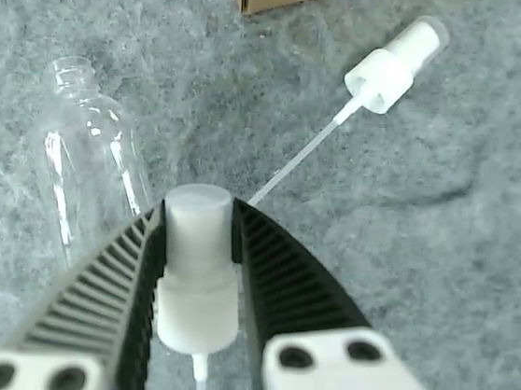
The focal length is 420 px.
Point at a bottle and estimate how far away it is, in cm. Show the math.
Pixel: (92, 180)
Edges: (37, 169), (136, 145)
Apparent size = √((136 − 37)² + (169 − 145)²) = 102 px
Actual size ≈ 4.5 cm
Depth = focal length × actual size ÷ apparent size = 420 × 4.5 ÷ 102 = 18.5 cm
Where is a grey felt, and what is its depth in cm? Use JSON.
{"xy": [405, 202], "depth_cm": 17.8}
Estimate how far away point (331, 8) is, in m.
0.181
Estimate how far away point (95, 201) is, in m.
0.184
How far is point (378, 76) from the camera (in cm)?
16.9
